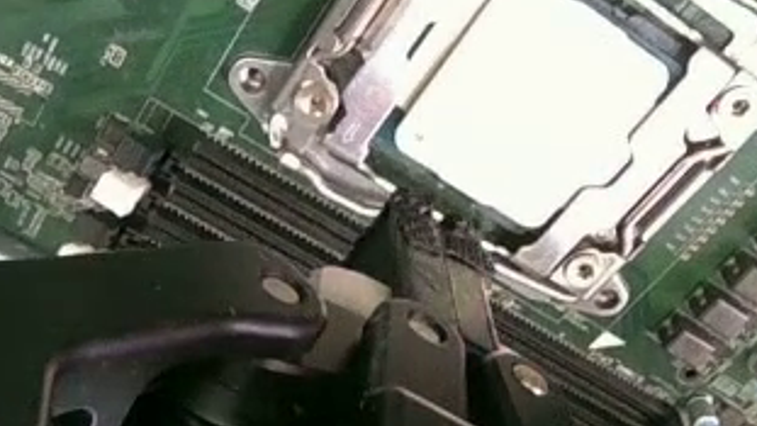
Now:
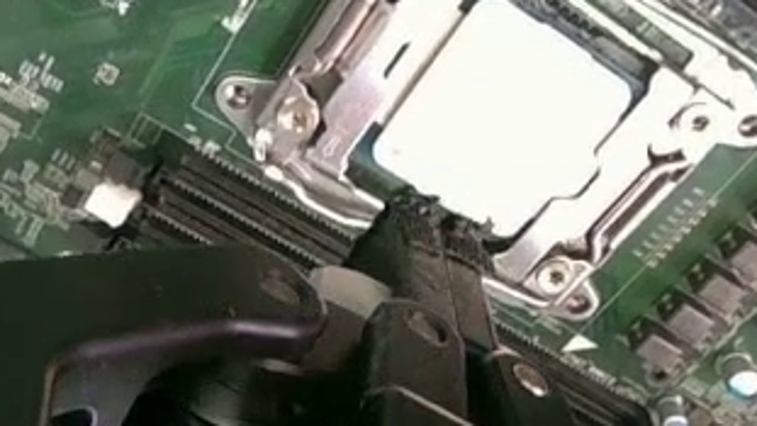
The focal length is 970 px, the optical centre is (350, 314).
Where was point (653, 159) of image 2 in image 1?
[689, 146]
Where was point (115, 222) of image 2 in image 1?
[122, 212]
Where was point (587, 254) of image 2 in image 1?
[618, 246]
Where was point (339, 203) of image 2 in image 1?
[357, 192]
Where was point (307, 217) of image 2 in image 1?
[324, 208]
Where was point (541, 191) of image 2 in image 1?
[571, 179]
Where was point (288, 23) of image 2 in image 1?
[306, 0]
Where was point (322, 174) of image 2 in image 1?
[340, 161]
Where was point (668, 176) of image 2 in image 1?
[704, 164]
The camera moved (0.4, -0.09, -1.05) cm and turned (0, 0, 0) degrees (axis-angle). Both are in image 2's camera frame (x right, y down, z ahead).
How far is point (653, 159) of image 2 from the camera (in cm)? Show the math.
In image 1: (689, 146)
Lens distortion: small
Without the rotation = (689, 146) rotated by (0, 0, 0) degrees = (689, 146)
Shift in x = 689 - 653 = 36 px
Pixels from centre = 689 - 350 = 339 px
Depth = (focal length * move right - pixels from centre * move ahead) / shift = (970 * 0.4 - 339 * (-1.05)) / 36 = (388 - (-355.95)) / 36 = 743.95 / 36 = 20.7 cm
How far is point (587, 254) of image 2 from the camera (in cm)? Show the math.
In image 1: (618, 246)
Lens distortion: small
Without the rotation = (618, 246) rotated by (0, 0, 0) degrees = (618, 246)
Shift in x = 618 - 587 = 31 px
Pixels from centre = 618 - 350 = 268 px
Depth = (focal length * move right - pixels from centre * move ahead) / shift = (970 * 0.4 - 268 * (-1.05)) / 31 = (388 - (-281.4)) / 31 = 669.4 / 31 = 21.6 cm
